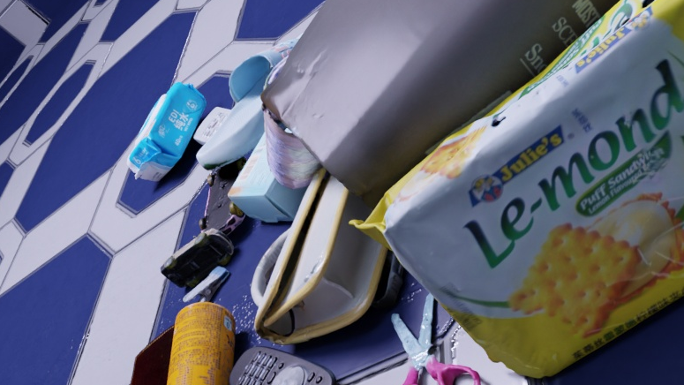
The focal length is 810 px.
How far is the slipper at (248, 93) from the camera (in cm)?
97.0
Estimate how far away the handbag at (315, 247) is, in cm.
71.6
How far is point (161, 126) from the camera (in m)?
1.131
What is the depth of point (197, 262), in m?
0.875
